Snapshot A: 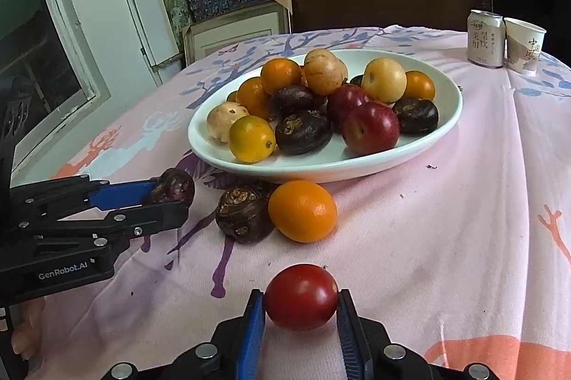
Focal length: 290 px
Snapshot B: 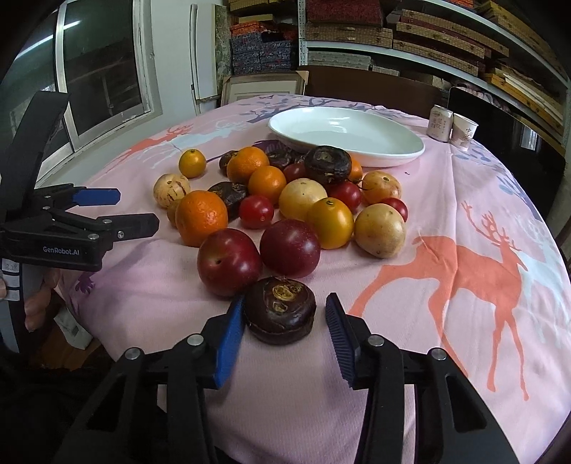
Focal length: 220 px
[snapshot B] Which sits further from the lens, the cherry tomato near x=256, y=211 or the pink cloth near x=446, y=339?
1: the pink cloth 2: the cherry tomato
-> 2
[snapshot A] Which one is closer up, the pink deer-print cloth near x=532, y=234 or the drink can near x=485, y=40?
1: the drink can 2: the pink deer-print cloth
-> 2
